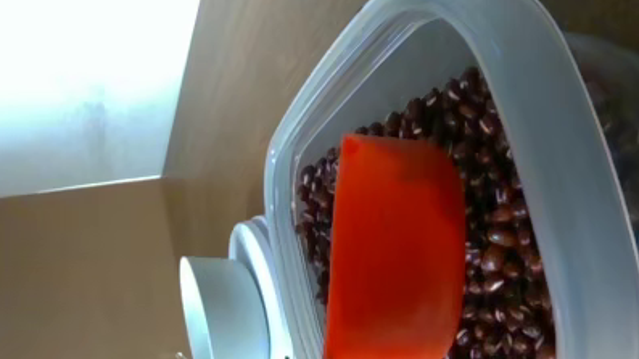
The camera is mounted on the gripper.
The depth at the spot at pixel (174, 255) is 1228 millimeters.
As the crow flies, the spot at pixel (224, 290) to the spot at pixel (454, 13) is 319 millimeters.
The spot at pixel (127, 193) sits 1238 millimeters from the camera.
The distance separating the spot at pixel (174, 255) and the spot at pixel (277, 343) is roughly 899 millimeters.
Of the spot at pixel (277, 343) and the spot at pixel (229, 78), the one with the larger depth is the spot at pixel (229, 78).
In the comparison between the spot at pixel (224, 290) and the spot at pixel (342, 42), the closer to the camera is the spot at pixel (342, 42).
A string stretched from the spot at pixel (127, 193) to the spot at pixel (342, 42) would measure 1182 millimeters.
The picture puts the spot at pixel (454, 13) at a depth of 103 millimeters.
